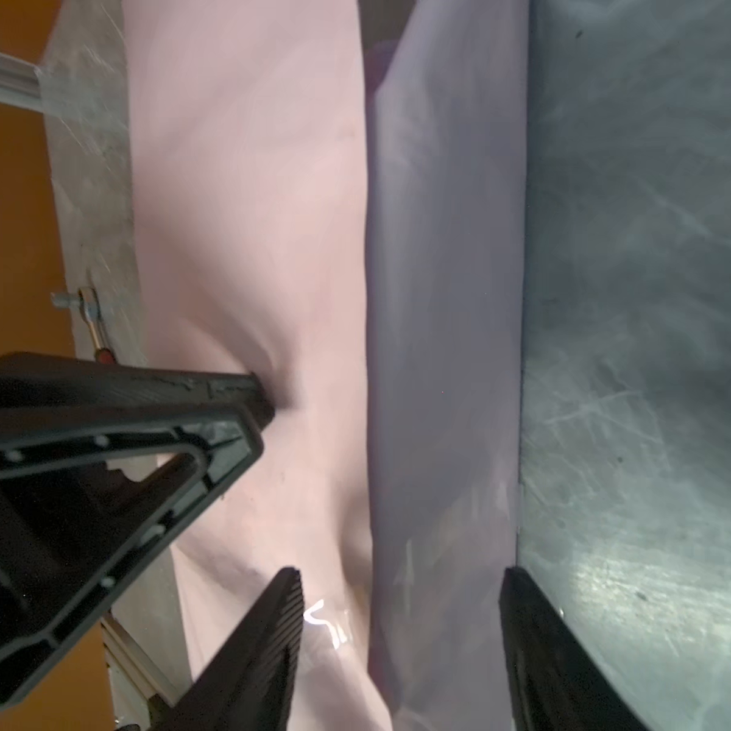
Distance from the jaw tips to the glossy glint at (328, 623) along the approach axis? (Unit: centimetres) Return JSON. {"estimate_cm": 0.7}
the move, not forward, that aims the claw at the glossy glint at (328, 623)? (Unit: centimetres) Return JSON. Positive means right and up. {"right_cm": -1.8, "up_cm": -2.3}
